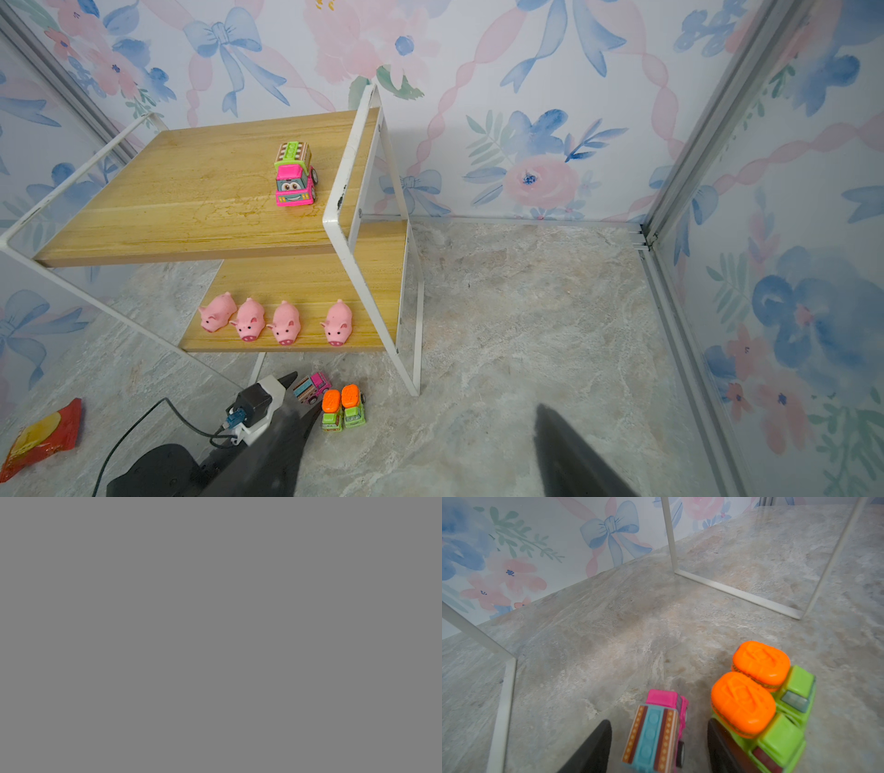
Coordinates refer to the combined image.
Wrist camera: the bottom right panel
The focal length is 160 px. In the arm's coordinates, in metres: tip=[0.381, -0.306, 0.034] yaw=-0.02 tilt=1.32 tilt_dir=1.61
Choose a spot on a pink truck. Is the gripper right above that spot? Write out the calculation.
Pink truck: pixel (652, 736)
Spot straight below the gripper: (658, 727)
Offset right in the picture ≈ -0.001 m
Offset up in the picture ≈ -0.008 m
Picture right, in the arm's axes = (cos(yaw), sin(yaw)) = (cos(-0.02), sin(-0.02)) = (1.000, -0.020)
Picture up, in the arm's axes = (-sin(yaw), cos(yaw)) = (0.020, 1.000)
Move = offset right · picture right + offset up · picture up = -0.001 · (1.000, -0.020) + (-0.008) · (0.020, 1.000) = (-0.001, -0.008) m
Target = tip + move = (0.381, -0.306) + (-0.001, -0.008) = (0.380, -0.314) m
Length of the move = √((-0.001)² + (-0.008)²) = 0.008 m
Lined up (within 0.02 m)? 0.008 < 0.02, so yes
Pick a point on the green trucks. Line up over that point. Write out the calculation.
Green trucks: pixel (781, 707)
Spot straight below the gripper: (658, 727)
Offset right in the picture ≈ 0.074 m
Offset up in the picture ≈ 0.005 m
Picture right, in the arm's axes = (cos(yaw), sin(yaw)) = (cos(-0.02), sin(-0.02)) = (1.000, -0.020)
Picture up, in the arm's axes = (-sin(yaw), cos(yaw)) = (0.020, 1.000)
Move = offset right · picture right + offset up · picture up = 0.074 · (1.000, -0.020) + 0.005 · (0.020, 1.000) = (0.074, 0.004) m
Target = tip + move = (0.381, -0.306) + (0.074, 0.004) = (0.455, -0.302) m
Length of the move = √(0.074² + 0.004²) = 0.074 m
Lined up already (within 0.02 m)? 0.074 ≥ 0.02, so no
